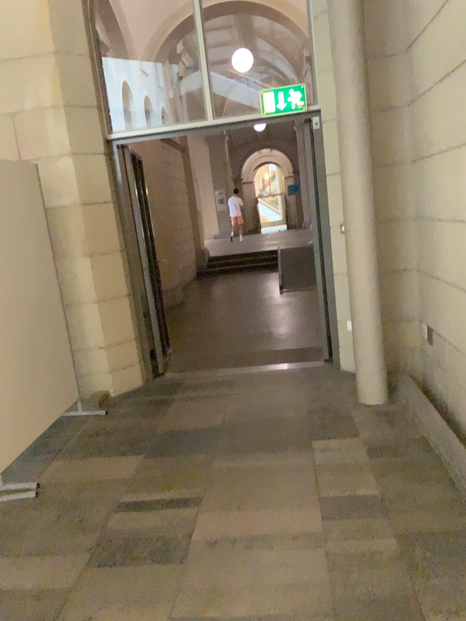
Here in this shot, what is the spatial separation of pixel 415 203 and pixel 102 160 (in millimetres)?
2503

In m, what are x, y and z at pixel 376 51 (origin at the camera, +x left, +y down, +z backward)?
(-1.09, -1.97, -3.97)

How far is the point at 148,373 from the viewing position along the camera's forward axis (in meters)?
4.82

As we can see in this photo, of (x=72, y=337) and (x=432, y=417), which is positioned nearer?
(x=432, y=417)

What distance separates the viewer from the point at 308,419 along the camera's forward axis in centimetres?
353

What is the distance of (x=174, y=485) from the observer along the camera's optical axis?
112 inches

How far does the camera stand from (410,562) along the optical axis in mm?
2064

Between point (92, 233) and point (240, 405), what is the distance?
6.14ft

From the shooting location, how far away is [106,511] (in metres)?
2.66

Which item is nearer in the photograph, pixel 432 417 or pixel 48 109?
pixel 432 417

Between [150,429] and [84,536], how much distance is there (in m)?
1.21

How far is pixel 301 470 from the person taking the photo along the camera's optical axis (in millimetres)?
2857

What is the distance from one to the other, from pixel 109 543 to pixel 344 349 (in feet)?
8.48

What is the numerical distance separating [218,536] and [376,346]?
1.89 metres

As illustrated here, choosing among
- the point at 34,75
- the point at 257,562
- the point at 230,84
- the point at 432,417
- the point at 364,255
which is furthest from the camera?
the point at 230,84

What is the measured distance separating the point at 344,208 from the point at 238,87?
1675 mm

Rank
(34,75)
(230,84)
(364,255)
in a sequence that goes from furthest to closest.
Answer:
(230,84), (34,75), (364,255)

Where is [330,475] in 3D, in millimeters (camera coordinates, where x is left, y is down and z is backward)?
(-515, 893, -2775)

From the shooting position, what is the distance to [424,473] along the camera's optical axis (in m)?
2.71

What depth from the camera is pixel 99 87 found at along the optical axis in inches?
166

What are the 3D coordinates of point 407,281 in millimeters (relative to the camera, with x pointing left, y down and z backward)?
(-1307, -205, -3900)

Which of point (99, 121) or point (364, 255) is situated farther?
point (99, 121)

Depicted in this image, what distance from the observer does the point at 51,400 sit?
3631mm
